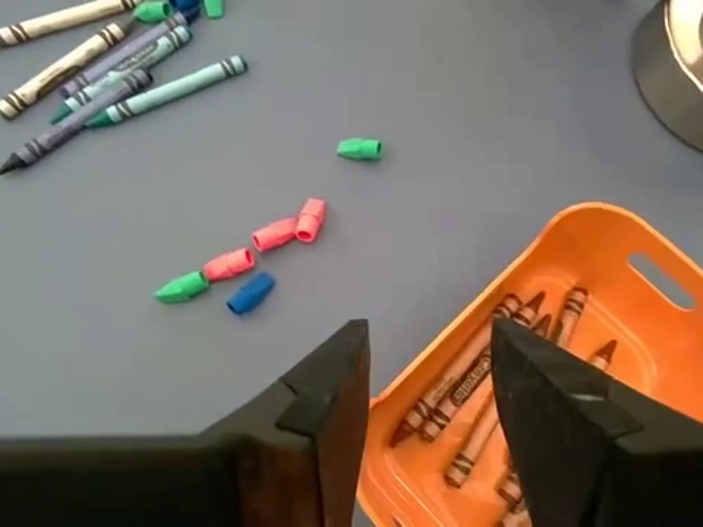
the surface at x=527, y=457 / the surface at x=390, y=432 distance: 13.2 cm
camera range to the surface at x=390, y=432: 21.0 cm
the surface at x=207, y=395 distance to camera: 22.6 cm
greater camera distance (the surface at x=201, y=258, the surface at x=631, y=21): The surface at x=631, y=21
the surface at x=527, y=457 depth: 8.5 cm
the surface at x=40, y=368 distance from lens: 23.1 cm
